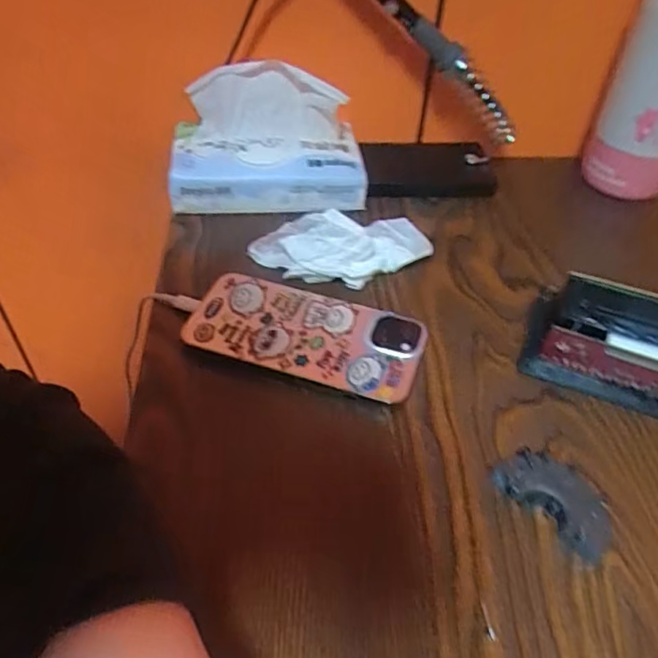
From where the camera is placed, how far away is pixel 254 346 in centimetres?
35.9

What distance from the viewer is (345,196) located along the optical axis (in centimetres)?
46.1

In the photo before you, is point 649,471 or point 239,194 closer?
point 649,471

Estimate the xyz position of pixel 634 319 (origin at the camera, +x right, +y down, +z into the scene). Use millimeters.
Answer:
(166, -5, 317)

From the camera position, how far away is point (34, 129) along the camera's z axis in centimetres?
50.5

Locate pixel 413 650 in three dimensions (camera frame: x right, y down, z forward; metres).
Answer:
(0.036, 0.138, 0.251)

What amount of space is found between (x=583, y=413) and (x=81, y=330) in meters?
0.554

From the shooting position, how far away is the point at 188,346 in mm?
367

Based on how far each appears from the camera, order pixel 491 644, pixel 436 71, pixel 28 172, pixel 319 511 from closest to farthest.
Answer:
pixel 491 644
pixel 319 511
pixel 436 71
pixel 28 172

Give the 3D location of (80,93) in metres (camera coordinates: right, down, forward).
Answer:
(-0.187, -0.177, 0.440)

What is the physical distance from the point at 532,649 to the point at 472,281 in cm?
24.0

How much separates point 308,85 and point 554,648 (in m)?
0.418

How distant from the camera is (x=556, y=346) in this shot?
339mm

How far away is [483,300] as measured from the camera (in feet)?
1.335

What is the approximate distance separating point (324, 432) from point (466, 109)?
0.293 m

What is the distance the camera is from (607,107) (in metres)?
0.450

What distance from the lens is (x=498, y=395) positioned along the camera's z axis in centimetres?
34.6

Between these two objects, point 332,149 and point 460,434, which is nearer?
point 460,434

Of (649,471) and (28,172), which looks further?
(28,172)

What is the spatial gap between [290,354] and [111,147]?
0.251 meters

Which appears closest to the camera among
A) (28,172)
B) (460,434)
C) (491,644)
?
(491,644)

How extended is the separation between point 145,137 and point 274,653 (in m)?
0.353

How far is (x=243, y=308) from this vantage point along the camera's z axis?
38.0 centimetres
